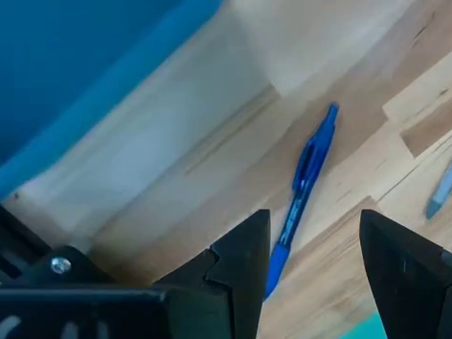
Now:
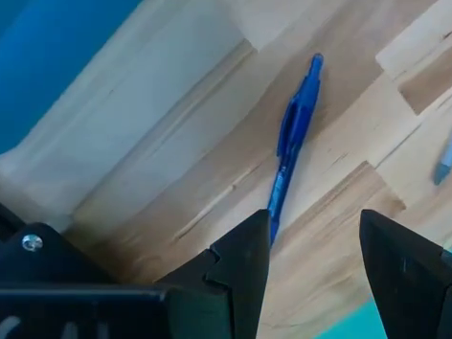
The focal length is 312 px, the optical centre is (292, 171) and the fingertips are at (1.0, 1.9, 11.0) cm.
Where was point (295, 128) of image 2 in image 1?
[311, 165]
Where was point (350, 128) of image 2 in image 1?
[357, 167]
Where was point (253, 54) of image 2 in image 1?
[277, 99]
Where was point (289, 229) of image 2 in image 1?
[299, 253]
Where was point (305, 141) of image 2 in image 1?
[318, 177]
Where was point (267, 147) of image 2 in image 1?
[284, 182]
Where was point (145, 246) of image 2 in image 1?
[161, 269]
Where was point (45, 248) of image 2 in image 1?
[73, 271]
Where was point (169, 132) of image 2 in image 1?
[193, 165]
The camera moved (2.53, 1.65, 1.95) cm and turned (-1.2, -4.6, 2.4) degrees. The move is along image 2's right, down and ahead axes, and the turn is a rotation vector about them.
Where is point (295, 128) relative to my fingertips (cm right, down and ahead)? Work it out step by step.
Same point in image 1: (311, 165)
Lens distortion: small
Corrected for the turn = (311, 165) rotated by (1.2, 4.6, -2.4) degrees = (336, 157)
Parallax in x = 336 - 295 = 41 px
Pixels from centre = 336 - 292 = 44 px
Depth = (focal length · move right - pixels from centre · move ahead) / parallax = (312 · 2.53 - 44 · 1.95) / 41 = (789.36 - 85.8) / 41 = 703.56 / 41 = 17.2 cm
Right of the camera = (x - centre x) · depth / focal length = (295 - 292) · 17.2 / 312 = 0.2 cm
Down from the camera = (y - centre y) · depth / focal length = (128 - 171) · 17.2 / 312 = -2.4 cm
From the fingertips = (right, down, depth) - fingertips = (0.2, -2.4, 17.2) - (1.0, 1.9, 11.0) = (-0.8, -4.3, 6.2) cm
Between the fingers? no
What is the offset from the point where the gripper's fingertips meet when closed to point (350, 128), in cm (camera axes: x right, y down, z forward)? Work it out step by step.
Same point in image 1: (357, 167)
Lens distortion: small
Corrected for the turn = (357, 167) rotated by (1.2, 4.6, -2.4) degrees = (383, 157)
Parallax in x = 383 - 350 = 33 px
Pixels from centre = 383 - 292 = 91 px
Depth = (focal length · move right - pixels from centre · move ahead) / parallax = (312 · 2.53 - 91 · 1.95) / 33 = (789.36 - 177.45) / 33 = 611.91 / 33 = 18.5 cm
Right of the camera = (x - centre x) · depth / focal length = (350 - 292) · 18.5 / 312 = 3.4 cm
Down from the camera = (y - centre y) · depth / focal length = (128 - 171) · 18.5 / 312 = -2.5 cm
From the fingertips = (right, down, depth) - fingertips = (3.4, -2.5, 18.5) - (1.0, 1.9, 11.0) = (2.4, -4.4, 7.5) cm
Between the fingers? no
